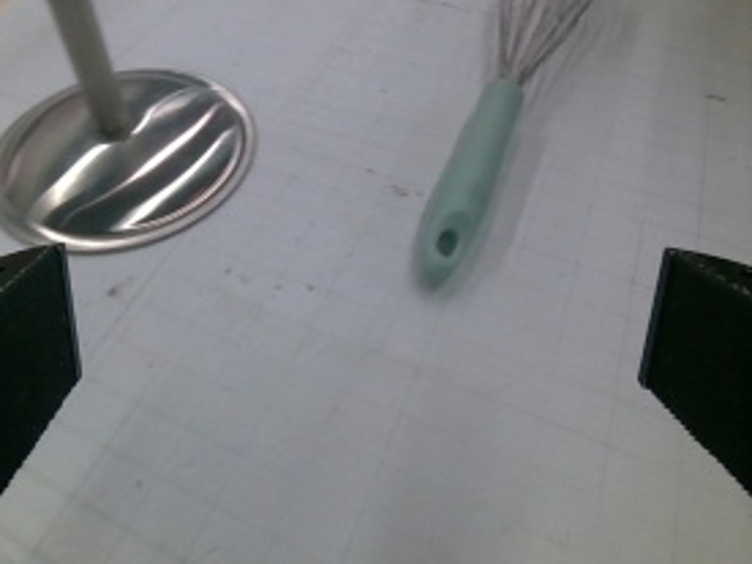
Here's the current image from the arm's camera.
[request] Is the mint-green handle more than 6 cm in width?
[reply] No.
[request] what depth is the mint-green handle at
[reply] 25.9 cm.
